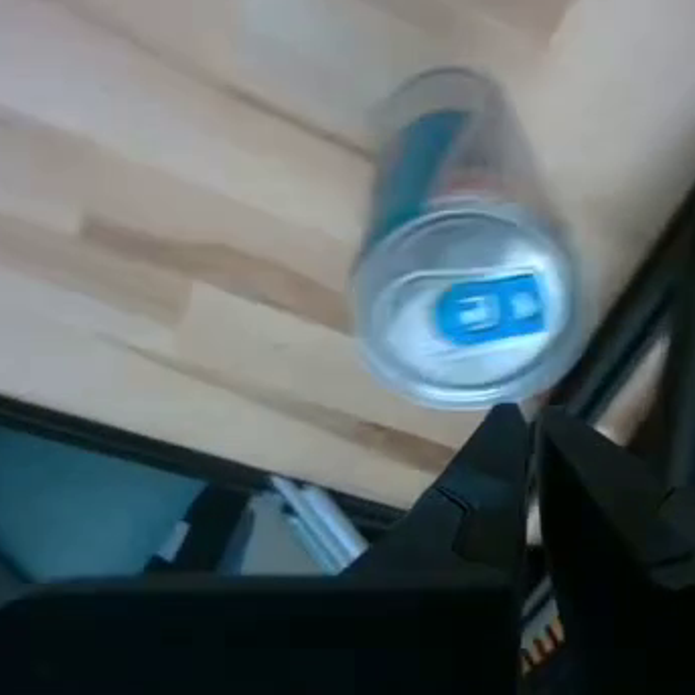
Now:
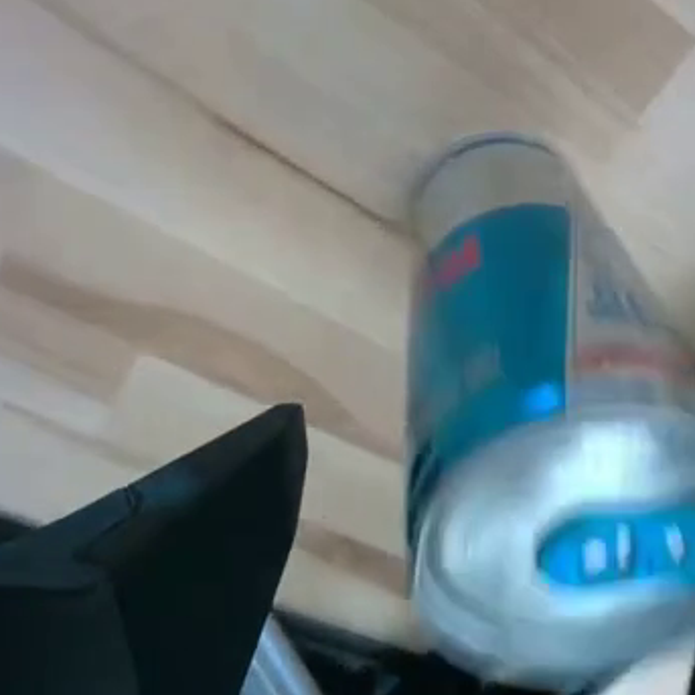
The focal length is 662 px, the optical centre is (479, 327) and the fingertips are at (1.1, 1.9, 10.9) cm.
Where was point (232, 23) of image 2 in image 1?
[231, 12]
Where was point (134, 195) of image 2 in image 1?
[172, 155]
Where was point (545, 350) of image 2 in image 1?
[426, 185]
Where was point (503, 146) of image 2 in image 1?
[438, 76]
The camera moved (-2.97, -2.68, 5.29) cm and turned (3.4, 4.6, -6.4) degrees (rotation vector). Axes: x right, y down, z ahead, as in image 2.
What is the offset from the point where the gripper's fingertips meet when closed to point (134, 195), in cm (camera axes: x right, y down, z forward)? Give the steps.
In image 1: (172, 155)
Lens distortion: small
Corrected for the turn = (172, 155) rotated by (-3.4, -4.6, 6.4) degrees = (130, 153)
Parallax in y = 153 - 195 = -42 px
Pixels from centre = 153 - 327 = -174 px
Depth = (focal length * move down - pixels from centre * move ahead) / parallax = (662 * (-2.68) - (-174) * 5.29) / (-42) = (-1774.16 - (-920.46)) / (-42) = -853.7 / (-42) = 20.3 cm
Right of the camera = (x - centre x) * depth / focal length = (134 - 479) * 20.3 / 662 = -10.6 cm
Down from the camera = (y - centre y) * depth / focal length = (195 - 327) * 20.3 / 662 = -4.0 cm
Offset = (right, down, depth) - fingertips = (-10.6, -4.0, 20.3) - (1.1, 1.9, 10.9) = (-11.7, -5.9, 9.4) cm
If I closed now, would that point be between the fingertips? no
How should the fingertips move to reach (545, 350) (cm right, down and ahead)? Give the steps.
In image 1: (426, 185)
Lens distortion: small
Corrected for the turn = (426, 185) rotated by (-3.4, -4.6, 6.4) degrees = (387, 217)
Parallax in x = 387 - 545 = -158 px
Pixels from centre = 387 - 479 = -92 px
Depth = (focal length * move right - pixels from centre * move ahead) / parallax = (662 * (-2.97) - (-92) * 5.29) / (-158) = (-1966.14 - (-486.68)) / (-158) = -1479.46 / (-158) = 9.4 cm
Right of the camera = (x - centre x) * depth / focal length = (545 - 479) * 9.4 / 662 = 0.9 cm
Down from the camera = (y - centre y) * depth / focal length = (350 - 327) * 9.4 / 662 = 0.3 cm
Offset = (right, down, depth) - fingertips = (0.9, 0.3, 9.4) - (1.1, 1.9, 10.9) = (-0.2, -1.6, -1.5) cm
If I closed now, would that point be between the fingertips? no
